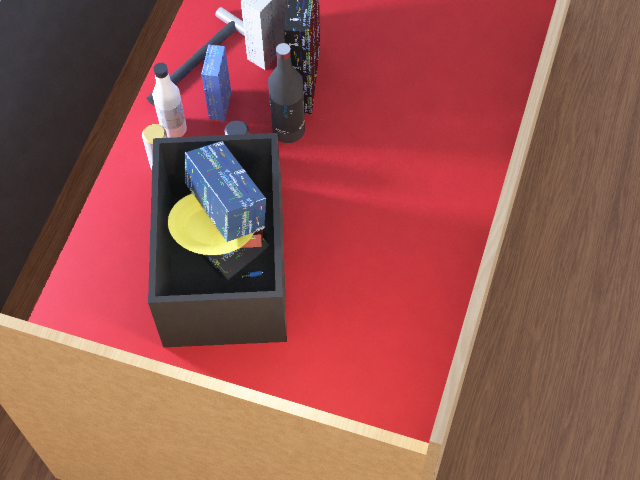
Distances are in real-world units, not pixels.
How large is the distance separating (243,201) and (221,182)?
6.9 cm

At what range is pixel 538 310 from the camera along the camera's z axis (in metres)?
3.108

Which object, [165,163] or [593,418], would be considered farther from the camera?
[593,418]

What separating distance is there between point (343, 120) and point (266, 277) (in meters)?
0.444

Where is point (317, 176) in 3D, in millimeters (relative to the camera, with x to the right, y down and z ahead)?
(-6, -144, 2584)

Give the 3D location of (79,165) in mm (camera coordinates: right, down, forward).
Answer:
(-709, -220, 3351)

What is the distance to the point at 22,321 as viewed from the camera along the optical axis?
1.958 m

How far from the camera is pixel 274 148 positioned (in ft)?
7.744

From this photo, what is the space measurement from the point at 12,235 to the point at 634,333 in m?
1.700

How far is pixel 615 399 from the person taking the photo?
2.983 m

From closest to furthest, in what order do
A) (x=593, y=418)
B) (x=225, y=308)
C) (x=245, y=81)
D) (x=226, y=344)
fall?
(x=225, y=308) → (x=226, y=344) → (x=245, y=81) → (x=593, y=418)

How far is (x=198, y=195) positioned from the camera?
2345 millimetres

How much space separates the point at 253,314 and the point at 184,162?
1.291ft

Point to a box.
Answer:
(225, 191)

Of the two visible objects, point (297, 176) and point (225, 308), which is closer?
point (225, 308)

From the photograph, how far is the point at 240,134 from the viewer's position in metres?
2.378

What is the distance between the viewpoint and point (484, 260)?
1.923 metres

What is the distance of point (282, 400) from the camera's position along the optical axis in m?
1.883
